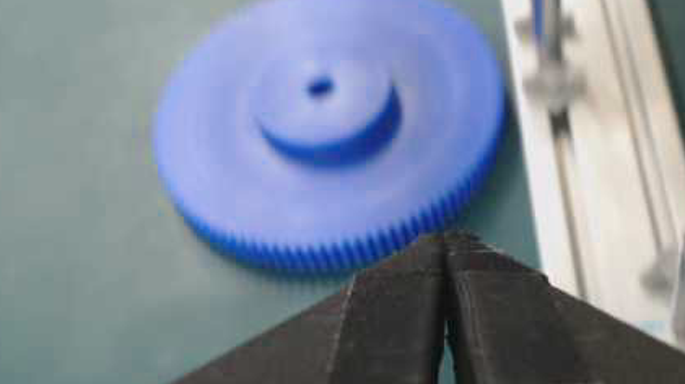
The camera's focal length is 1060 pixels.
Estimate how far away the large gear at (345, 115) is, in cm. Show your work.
Physical size ≈ 14.6 cm
Endpoints: (174, 201), (489, 44)
Apparent size = √((489 − 174)² + (201 − 44)²) = 352 px
Distance from the camera = focal length × physical size / apparent size = 1060 × 14.6 / 352 = 44.0 cm
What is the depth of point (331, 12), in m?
0.468
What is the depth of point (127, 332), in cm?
41.4
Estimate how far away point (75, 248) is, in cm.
44.2
